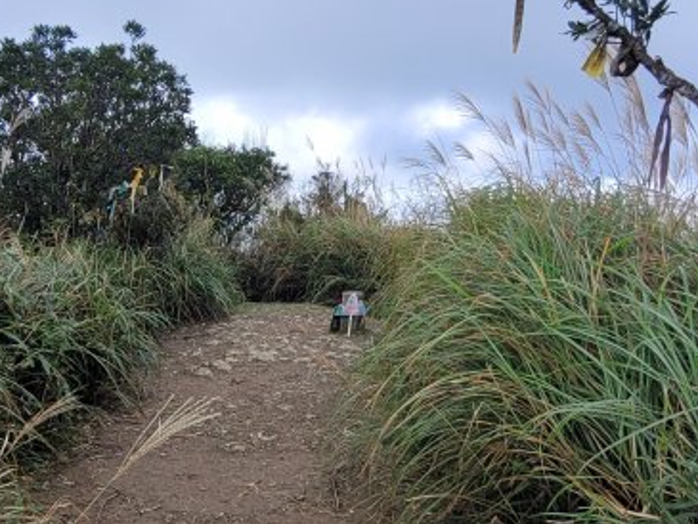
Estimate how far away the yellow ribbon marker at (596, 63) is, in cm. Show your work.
Edges: (599, 43), (594, 79)
Physical span parallel to the image plane ≈ 8.9 cm
Span in pixels = √((599 - 594)² + (79 - 43)²) = 36 px
Focal length ≈ 800 px
Depth = focal length × physical span / span in pixels = 800 × 8.9 / 36 = 197.8 cm
